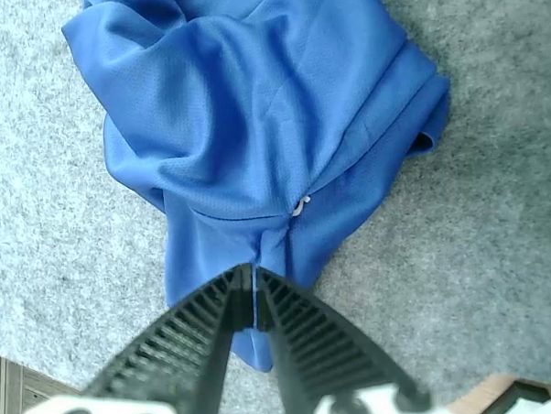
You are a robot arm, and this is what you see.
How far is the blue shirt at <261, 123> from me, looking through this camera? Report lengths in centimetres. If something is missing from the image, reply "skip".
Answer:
Approx. 18.5 cm
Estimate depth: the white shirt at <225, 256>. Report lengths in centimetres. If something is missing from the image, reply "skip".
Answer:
skip
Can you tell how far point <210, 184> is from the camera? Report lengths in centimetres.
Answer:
Approx. 17.8 cm
